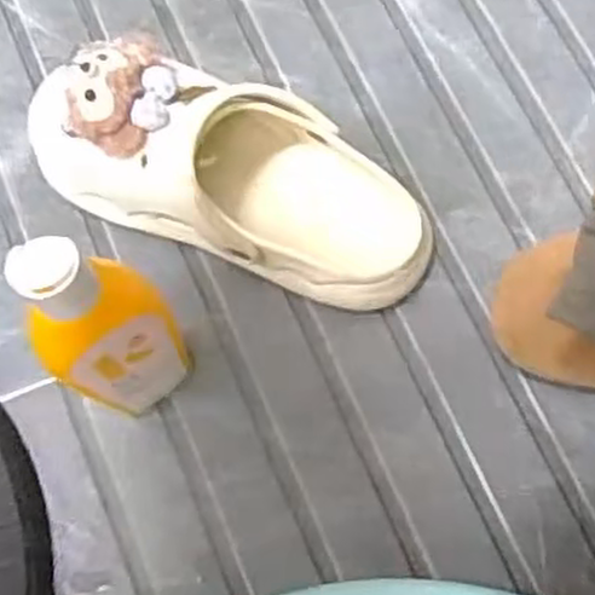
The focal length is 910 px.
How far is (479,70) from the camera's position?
24.93 inches

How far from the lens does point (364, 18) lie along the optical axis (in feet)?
2.137

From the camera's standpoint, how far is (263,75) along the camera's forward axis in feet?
2.080

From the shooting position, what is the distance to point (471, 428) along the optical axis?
0.545 metres

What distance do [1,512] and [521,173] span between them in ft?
1.265

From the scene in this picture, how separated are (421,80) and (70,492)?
357 mm

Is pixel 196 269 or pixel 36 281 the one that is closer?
pixel 36 281

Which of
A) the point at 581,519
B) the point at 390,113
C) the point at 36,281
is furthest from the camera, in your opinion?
the point at 390,113

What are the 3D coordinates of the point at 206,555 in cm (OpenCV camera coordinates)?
(-5.2, 14.9, 53.1)

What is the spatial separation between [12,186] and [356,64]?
24.7 cm

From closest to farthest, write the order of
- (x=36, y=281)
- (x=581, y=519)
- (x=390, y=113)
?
(x=36, y=281), (x=581, y=519), (x=390, y=113)

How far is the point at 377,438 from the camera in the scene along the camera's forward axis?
54.6cm

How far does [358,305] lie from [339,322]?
0.069ft

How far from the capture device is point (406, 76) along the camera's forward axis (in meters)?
0.635

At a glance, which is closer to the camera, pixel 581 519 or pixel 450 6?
pixel 581 519

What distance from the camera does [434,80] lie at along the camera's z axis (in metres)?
0.633

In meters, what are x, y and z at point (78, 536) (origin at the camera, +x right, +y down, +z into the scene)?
(-0.128, 0.141, 0.549)

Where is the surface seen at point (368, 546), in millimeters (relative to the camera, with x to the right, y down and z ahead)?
(41, 142, 517)

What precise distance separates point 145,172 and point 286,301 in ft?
0.384

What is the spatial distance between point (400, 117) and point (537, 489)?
26.7cm

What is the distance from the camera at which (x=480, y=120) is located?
624mm

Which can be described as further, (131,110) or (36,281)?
(131,110)

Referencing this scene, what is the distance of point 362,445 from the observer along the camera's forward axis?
21.51 inches
